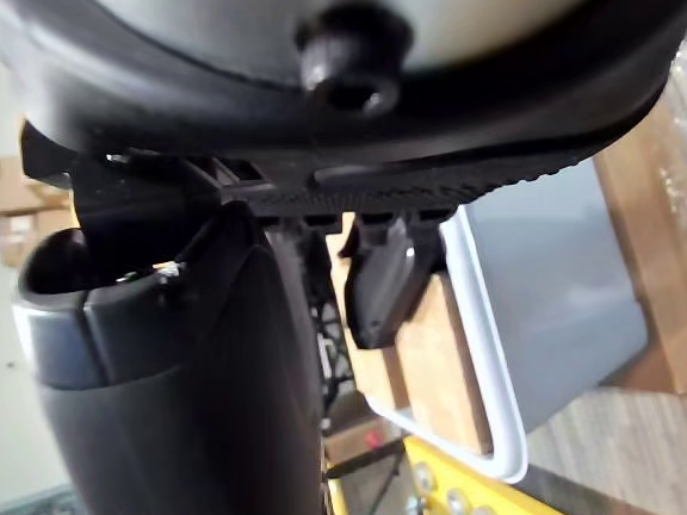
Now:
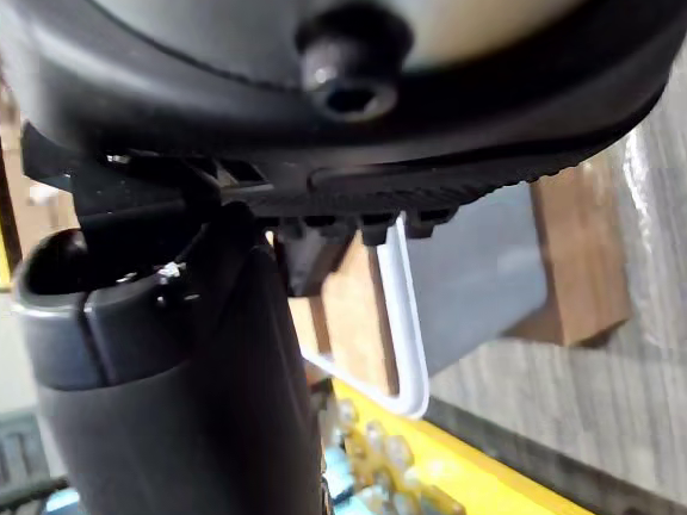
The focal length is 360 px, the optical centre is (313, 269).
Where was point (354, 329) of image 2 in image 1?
[434, 381]
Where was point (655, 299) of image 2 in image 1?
out of view
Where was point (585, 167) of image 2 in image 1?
[667, 196]
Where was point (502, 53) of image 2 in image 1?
on the gripper
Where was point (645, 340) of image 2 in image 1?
out of view
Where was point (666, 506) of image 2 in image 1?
out of view
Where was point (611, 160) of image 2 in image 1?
out of view
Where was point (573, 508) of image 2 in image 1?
out of view
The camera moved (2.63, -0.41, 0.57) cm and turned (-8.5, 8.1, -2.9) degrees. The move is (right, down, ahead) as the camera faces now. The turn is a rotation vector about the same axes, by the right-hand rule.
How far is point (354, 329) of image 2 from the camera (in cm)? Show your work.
Same point in image 1: (434, 381)
Lens distortion: small
Corrected for the turn = (434, 381) rotated by (8.5, -8.1, 2.9) degrees = (372, 326)
Shift in x = 372 - 354 = 18 px
Pixels from centre = 372 - 313 = 59 px
Depth = (focal length · move right - pixels from centre · move ahead) / shift = (360 · 2.63 - 59 · 0.57) / 18 = (946.8 - 33.63) / 18 = 913.17 / 18 = 50.7 cm
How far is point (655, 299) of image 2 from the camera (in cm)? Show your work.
Same point in image 1: out of view, so can't triangulate
Estimated depth ≈ 65.3 cm
